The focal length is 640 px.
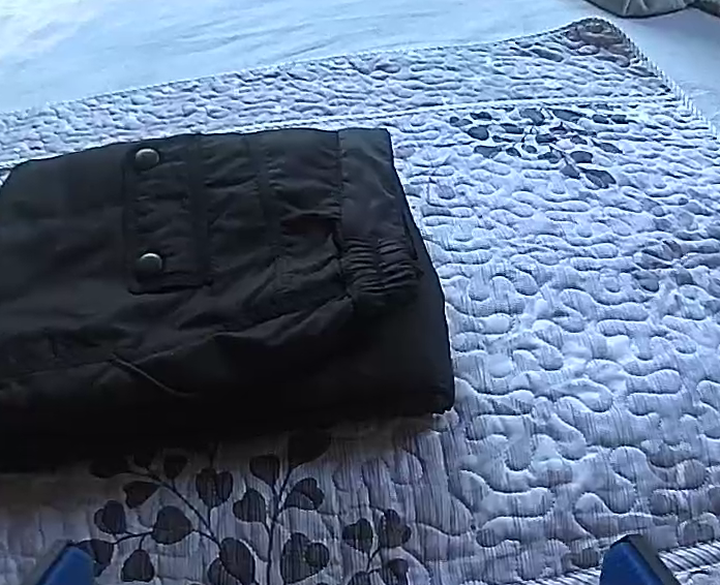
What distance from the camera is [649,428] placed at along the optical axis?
0.381 meters

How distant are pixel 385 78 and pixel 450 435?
1.661 ft

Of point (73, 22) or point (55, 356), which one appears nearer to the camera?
point (55, 356)

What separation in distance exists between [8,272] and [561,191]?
469mm

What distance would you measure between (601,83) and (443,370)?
0.521m

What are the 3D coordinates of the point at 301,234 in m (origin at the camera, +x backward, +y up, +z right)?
(-0.399, 0.037, -0.037)

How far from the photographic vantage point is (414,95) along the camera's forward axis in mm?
715

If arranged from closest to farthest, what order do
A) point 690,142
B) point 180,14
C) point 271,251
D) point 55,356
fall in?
1. point 55,356
2. point 271,251
3. point 690,142
4. point 180,14

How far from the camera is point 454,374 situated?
0.419 metres

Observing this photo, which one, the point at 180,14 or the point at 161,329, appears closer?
the point at 161,329

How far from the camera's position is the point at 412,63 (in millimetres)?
774

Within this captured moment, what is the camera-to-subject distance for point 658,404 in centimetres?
39.2

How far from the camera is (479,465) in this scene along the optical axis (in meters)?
0.372

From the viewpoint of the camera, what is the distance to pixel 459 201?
56.1 centimetres

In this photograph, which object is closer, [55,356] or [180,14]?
[55,356]

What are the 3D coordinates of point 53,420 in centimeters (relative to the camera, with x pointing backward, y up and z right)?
(-33.0, -7.0, -17.6)

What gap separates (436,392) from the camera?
0.376 meters

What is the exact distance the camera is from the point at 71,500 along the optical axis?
1.179 ft

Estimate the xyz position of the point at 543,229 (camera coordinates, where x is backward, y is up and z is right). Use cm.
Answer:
(-52.3, 5.5, 15.5)

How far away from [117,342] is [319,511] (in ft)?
0.503

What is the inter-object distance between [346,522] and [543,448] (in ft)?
0.429

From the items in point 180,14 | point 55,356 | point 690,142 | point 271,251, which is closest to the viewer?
point 55,356
